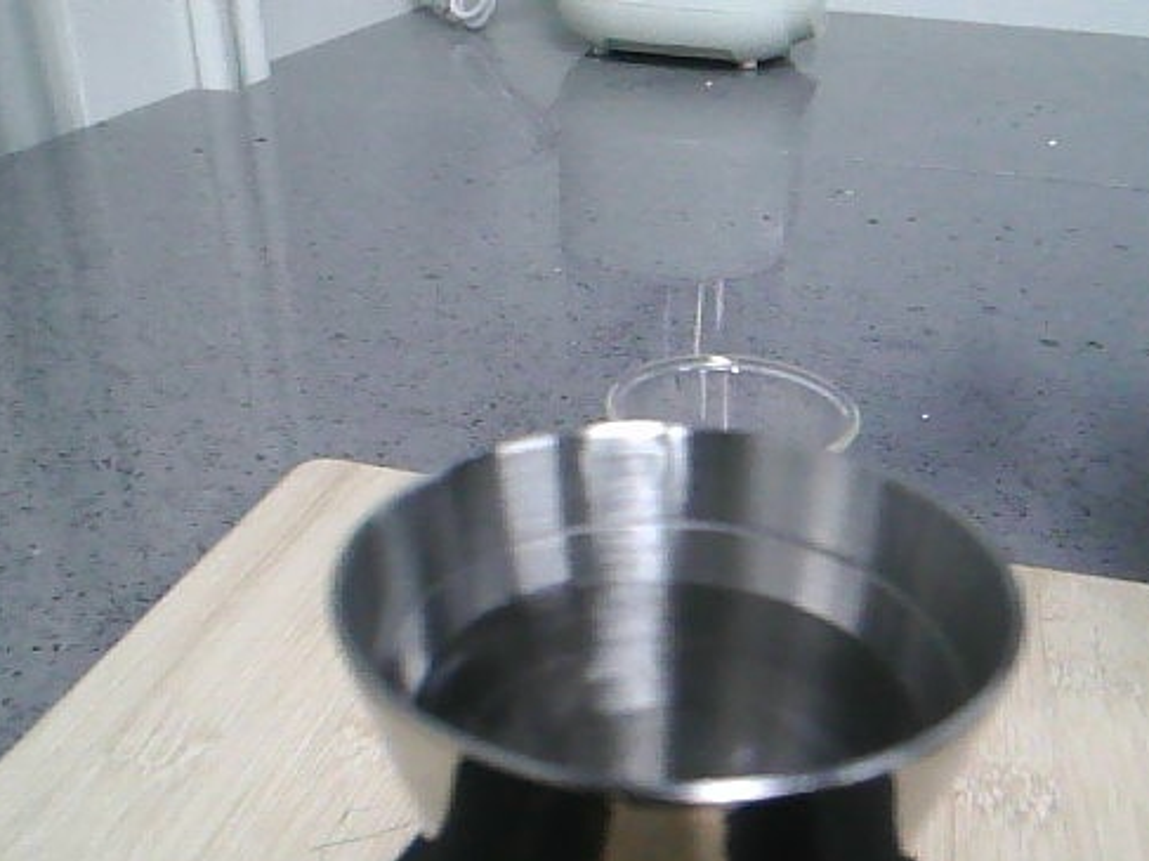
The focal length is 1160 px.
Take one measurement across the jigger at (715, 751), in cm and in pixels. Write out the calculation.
Real size ≈ 4.1 cm
Opposite edges: (439, 850), (1015, 645)
Size in the image = √((1015 − 439)² + (850 − 645)²) = 611 px
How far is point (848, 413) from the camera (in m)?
0.41
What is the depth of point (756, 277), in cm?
53.1
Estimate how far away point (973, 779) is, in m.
0.23
